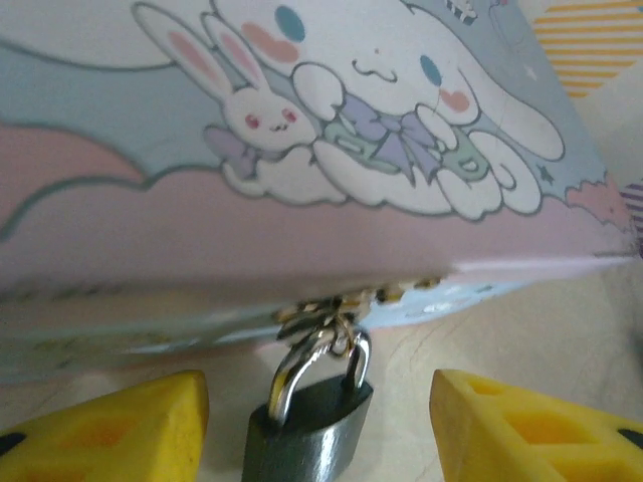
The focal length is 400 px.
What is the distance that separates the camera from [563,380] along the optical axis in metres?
0.180

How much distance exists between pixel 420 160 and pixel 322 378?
80mm

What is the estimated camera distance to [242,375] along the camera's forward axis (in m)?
0.109

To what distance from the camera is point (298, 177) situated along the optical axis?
0.050 meters

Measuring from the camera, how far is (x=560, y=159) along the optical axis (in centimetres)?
9.3

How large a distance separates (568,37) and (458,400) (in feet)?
1.331

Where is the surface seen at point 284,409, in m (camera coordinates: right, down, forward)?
(-0.007, 0.035, 0.083)

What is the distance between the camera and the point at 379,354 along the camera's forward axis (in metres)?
0.135

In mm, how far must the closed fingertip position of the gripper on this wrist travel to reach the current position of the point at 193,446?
30

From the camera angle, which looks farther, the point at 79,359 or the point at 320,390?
the point at 320,390

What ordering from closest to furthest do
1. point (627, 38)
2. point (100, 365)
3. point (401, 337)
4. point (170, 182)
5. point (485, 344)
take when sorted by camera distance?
1. point (170, 182)
2. point (100, 365)
3. point (401, 337)
4. point (485, 344)
5. point (627, 38)

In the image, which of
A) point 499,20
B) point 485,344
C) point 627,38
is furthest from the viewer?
point 627,38

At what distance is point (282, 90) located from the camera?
0.055m

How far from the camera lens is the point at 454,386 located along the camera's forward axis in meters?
0.079

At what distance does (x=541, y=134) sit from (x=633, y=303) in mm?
226

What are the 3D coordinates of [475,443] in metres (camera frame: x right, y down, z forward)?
(0.028, 0.036, 0.069)

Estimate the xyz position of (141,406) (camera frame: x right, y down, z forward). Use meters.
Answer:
(-0.032, 0.030, 0.071)

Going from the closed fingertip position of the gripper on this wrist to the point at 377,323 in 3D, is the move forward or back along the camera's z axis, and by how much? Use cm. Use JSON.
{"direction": "forward", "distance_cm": 3.3}

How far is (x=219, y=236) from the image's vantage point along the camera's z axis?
0.042 m

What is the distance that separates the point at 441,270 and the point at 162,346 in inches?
2.25

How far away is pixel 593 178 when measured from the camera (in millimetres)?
99

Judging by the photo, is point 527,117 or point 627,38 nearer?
point 527,117

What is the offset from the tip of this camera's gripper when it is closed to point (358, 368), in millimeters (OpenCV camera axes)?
(9, -5, 1)

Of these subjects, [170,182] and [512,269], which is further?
[512,269]

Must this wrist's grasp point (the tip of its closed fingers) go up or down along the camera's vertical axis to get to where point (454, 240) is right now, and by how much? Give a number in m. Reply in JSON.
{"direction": "up", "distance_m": 0.035}

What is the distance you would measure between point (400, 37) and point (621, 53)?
1.209ft
